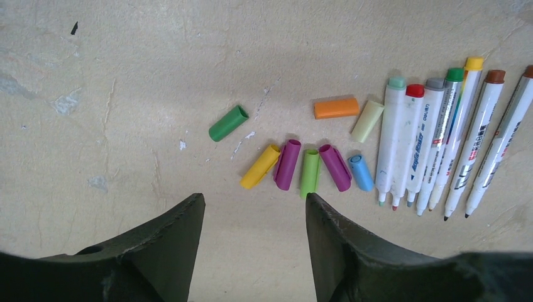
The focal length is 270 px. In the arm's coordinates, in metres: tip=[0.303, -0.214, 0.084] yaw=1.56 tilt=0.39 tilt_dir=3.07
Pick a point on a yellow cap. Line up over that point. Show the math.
Yellow cap: at (265, 163)
Where the gripper would land: (258, 144)
Gap right in the image ≈ 0.005 m
Gap up in the image ≈ -0.012 m
Image right, in the arm's axes = (cos(yaw), sin(yaw)) = (cos(1.56), sin(1.56)) = (0.011, 1.000)
Image up, in the arm's axes = (-sin(yaw), cos(yaw)) = (-1.000, 0.011)
Move = gap right · image right + gap up · image up = 0.005 · (0.011, 1.000) + (-0.012) · (-1.000, 0.011) = (0.012, 0.005) m
Goal = tip + move = (0.303, -0.214) + (0.012, 0.005) = (0.315, -0.209) m
Length of the move = √(0.012² + 0.005²) = 0.013 m
Already lined up (within 0.02 m)? 0.013 < 0.02, so yes
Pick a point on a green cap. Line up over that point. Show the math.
Green cap: at (236, 116)
Where the gripper would land: (258, 144)
Gap right in the image ≈ -0.015 m
Gap up in the image ≈ 0.026 m
Image right, in the arm's axes = (cos(yaw), sin(yaw)) = (cos(1.56), sin(1.56)) = (0.011, 1.000)
Image up, in the arm's axes = (-sin(yaw), cos(yaw)) = (-1.000, 0.011)
Move = gap right · image right + gap up · image up = -0.015 · (0.011, 1.000) + 0.026 · (-1.000, 0.011) = (-0.026, -0.015) m
Goal = tip + move = (0.303, -0.214) + (-0.026, -0.015) = (0.277, -0.229) m
Length of the move = √((-0.026)² + (-0.015)²) = 0.030 m
Already lined up (within 0.02 m)? 0.030 ≥ 0.02, so no
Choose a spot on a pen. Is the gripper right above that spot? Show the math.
Pen: at (493, 85)
Where the gripper would land: (258, 144)
Gap right in the image ≈ 0.161 m
Gap up in the image ≈ 0.051 m
Image right, in the arm's axes = (cos(yaw), sin(yaw)) = (cos(1.56), sin(1.56)) = (0.011, 1.000)
Image up, in the arm's axes = (-sin(yaw), cos(yaw)) = (-1.000, 0.011)
Move = gap right · image right + gap up · image up = 0.161 · (0.011, 1.000) + 0.051 · (-1.000, 0.011) = (-0.049, 0.162) m
Goal = tip + move = (0.303, -0.214) + (-0.049, 0.162) = (0.254, -0.052) m
Length of the move = √((-0.049)² + 0.162²) = 0.169 m
Lined up (within 0.02 m)? 0.169 ≥ 0.02, so no
